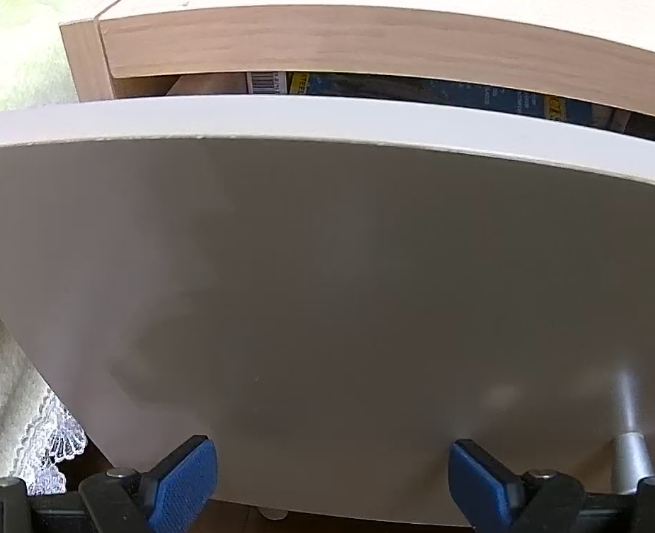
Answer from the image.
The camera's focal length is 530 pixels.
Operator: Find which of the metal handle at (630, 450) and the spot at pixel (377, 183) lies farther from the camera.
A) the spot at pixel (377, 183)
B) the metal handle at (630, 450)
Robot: B) the metal handle at (630, 450)
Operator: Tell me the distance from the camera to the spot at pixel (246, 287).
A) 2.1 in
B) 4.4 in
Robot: B) 4.4 in
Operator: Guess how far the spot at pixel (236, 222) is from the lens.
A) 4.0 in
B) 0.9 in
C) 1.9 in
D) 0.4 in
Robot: A) 4.0 in
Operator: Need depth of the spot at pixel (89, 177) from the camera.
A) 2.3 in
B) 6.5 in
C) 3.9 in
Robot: C) 3.9 in
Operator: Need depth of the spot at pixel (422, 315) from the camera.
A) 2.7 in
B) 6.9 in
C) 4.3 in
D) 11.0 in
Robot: C) 4.3 in
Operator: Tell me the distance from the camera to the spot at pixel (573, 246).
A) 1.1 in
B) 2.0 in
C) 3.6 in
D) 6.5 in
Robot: C) 3.6 in
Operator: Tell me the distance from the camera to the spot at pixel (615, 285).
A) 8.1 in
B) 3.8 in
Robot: B) 3.8 in
